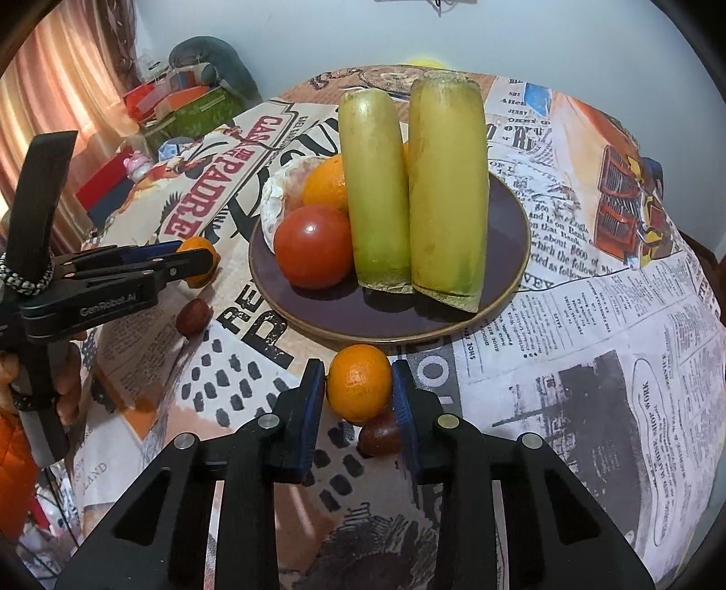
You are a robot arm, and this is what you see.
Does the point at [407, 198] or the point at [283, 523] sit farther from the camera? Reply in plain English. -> The point at [407, 198] sits farther back.
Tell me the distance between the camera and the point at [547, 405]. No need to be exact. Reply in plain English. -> 0.11 meters, roughly.
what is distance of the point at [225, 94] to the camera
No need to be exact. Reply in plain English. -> Looks like 1.07 meters.
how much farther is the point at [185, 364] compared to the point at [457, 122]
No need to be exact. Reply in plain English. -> Roughly 0.06 meters farther from the camera.
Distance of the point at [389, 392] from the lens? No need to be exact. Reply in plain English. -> Estimated at 0.11 meters.
